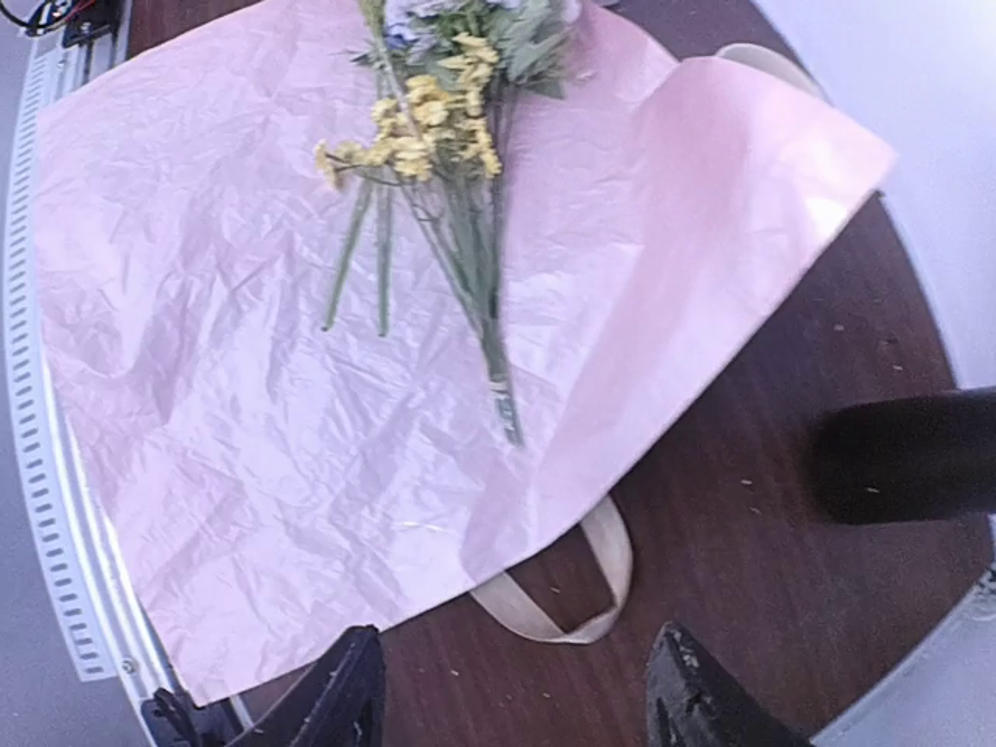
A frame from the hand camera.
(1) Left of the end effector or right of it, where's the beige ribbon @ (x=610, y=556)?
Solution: right
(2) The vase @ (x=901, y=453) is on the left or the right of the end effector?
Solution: right
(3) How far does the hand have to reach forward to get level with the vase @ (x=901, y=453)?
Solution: roughly 16.9 centimeters
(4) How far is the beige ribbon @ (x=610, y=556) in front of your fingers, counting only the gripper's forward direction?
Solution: roughly 18.8 centimeters
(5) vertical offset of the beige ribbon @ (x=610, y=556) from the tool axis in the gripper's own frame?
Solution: 15.5 centimeters down
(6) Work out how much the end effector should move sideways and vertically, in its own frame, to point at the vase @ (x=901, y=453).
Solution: 25.7 centimeters right and 7.3 centimeters down
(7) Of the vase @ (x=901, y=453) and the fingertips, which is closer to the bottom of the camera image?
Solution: the fingertips
